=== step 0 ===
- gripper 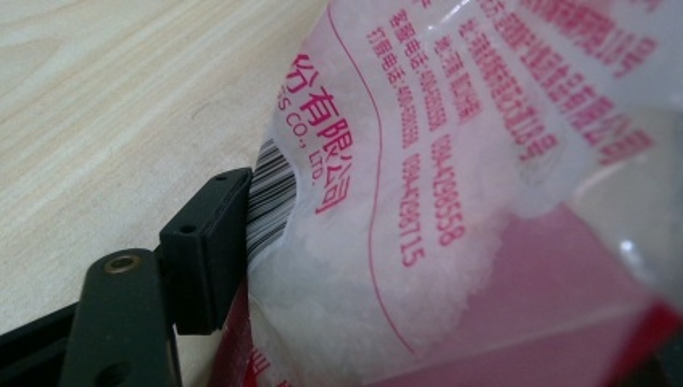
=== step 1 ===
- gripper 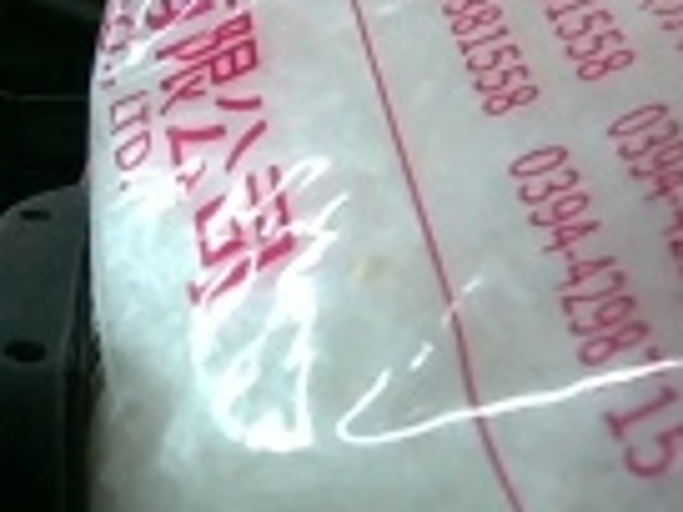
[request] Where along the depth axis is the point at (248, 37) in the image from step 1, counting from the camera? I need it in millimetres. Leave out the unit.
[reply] 96
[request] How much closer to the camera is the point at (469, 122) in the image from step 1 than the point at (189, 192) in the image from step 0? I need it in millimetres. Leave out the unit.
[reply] 26
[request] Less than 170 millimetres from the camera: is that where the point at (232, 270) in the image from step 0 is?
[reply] Yep
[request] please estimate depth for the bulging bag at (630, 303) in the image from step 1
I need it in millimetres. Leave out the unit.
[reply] 71
